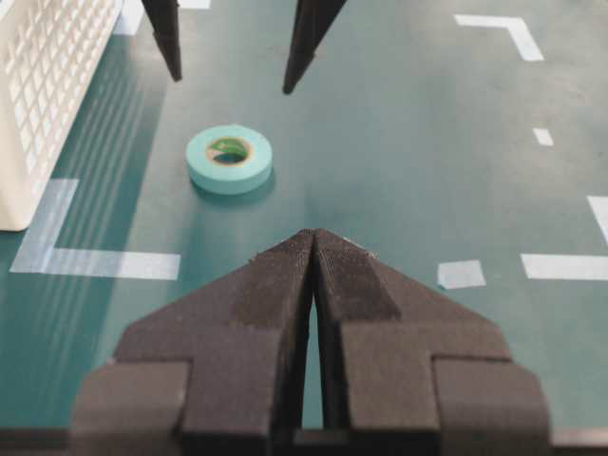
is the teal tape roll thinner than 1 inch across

no

